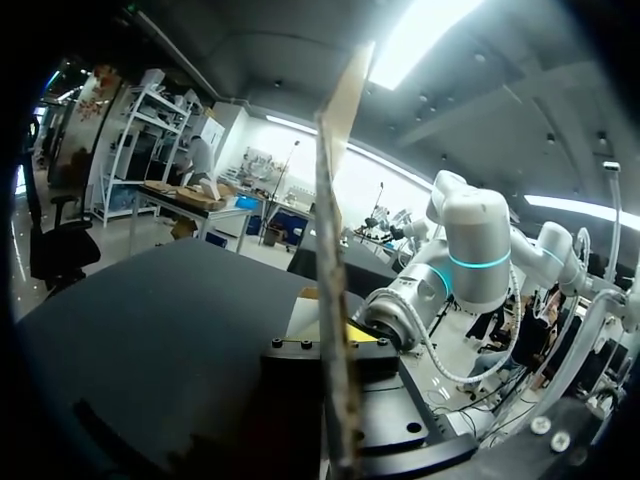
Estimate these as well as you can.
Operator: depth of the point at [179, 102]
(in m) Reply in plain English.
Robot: The depth is 1.86 metres.
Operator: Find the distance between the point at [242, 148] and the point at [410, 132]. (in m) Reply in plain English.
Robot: Looks like 3.60 metres.
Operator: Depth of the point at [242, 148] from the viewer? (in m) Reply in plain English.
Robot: Somewhere near 4.14 metres.
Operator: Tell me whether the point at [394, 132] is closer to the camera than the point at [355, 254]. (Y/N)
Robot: N
